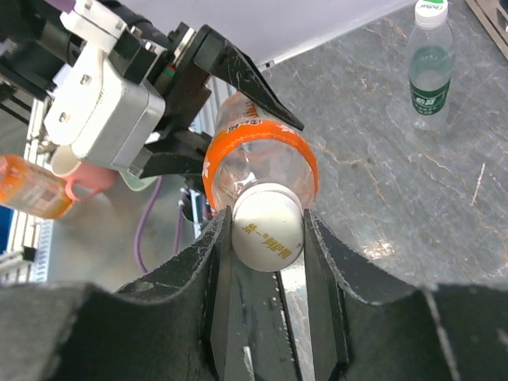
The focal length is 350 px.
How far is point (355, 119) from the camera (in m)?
0.602
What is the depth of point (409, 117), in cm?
56.9
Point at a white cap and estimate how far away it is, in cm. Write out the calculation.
Position in the image: (267, 225)
Edge pixels: (267, 183), (267, 271)
Apparent span = 271 − 183 = 88 px
Real span ≈ 3.5 cm
Distance from the camera = focal length × real span ÷ apparent span = 350 × 3.5 ÷ 88 = 13.9 cm
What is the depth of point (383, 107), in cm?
59.3
